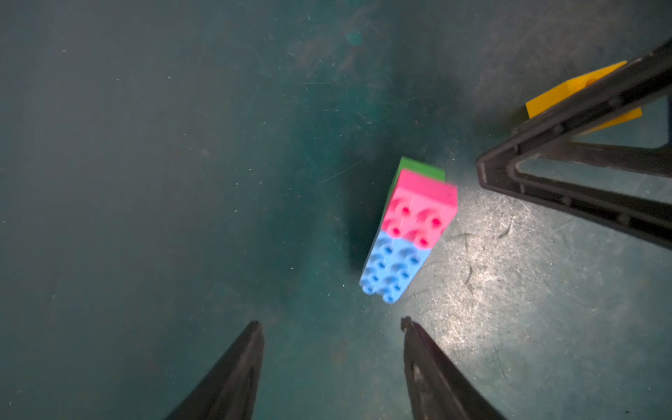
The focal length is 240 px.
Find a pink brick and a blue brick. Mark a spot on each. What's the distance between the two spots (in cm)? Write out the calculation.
Pink brick: pixel (421, 212), depth ≈ 13.1 cm
Blue brick: pixel (395, 261), depth ≈ 15.0 cm
Difference in the image plane ≈ 3.1 cm
Depth difference = 15.0 - 13.1 = 1.9 cm
Distance = sqrt(difference in the image plane^2 + depth difference^2) = sqrt(3.1^2 + 1.9^2) = 3.6 cm
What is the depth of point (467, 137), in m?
0.179
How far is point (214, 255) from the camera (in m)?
0.215
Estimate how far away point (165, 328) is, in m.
0.227
